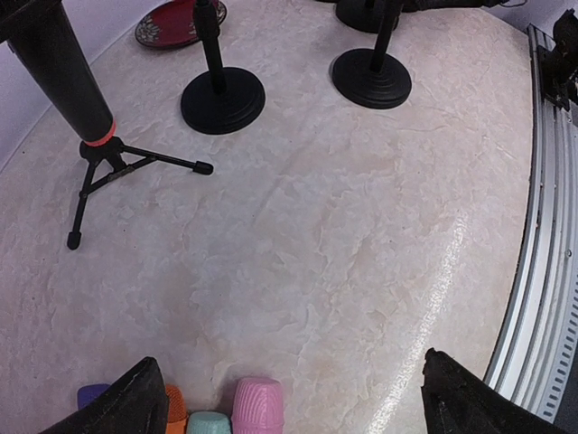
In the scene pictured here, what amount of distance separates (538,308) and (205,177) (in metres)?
0.43

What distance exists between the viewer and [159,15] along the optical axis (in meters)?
0.46

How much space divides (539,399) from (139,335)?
451 mm

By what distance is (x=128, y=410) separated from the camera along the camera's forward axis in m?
0.07

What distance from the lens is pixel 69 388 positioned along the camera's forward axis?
254mm

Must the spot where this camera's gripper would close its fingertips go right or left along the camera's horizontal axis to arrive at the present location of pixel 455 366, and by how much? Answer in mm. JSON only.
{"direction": "right", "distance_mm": 47}

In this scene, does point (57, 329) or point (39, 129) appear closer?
point (57, 329)

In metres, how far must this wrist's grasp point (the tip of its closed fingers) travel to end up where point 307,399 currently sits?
0.21

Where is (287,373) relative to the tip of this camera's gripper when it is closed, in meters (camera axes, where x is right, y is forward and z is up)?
(-0.003, 0.178, -0.094)

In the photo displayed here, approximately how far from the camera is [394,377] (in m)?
0.27

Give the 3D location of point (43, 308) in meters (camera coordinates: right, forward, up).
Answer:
(-0.287, 0.285, -0.106)

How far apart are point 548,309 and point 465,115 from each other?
28.6 cm

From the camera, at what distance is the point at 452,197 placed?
34.3 centimetres

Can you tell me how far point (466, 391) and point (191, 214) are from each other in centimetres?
30.9

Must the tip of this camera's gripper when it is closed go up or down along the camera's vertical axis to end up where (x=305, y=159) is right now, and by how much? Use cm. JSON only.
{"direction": "up", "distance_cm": 11.6}

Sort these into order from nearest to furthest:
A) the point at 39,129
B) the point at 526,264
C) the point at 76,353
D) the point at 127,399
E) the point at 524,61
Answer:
1. the point at 127,399
2. the point at 76,353
3. the point at 526,264
4. the point at 39,129
5. the point at 524,61

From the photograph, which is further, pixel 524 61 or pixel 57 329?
pixel 524 61

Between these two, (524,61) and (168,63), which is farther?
(524,61)

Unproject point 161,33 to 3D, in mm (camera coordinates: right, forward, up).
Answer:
(-216, 445, 310)

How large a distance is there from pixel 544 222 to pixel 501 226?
80 millimetres

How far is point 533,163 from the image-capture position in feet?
1.21

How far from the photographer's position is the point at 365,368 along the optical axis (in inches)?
10.79

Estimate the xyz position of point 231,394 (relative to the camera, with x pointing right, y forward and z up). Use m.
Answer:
(-0.054, 0.263, -0.165)

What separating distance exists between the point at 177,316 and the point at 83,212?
0.16m

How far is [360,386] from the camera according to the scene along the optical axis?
0.878ft

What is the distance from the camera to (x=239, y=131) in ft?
1.22

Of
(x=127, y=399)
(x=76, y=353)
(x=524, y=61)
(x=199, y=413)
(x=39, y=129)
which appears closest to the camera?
(x=127, y=399)
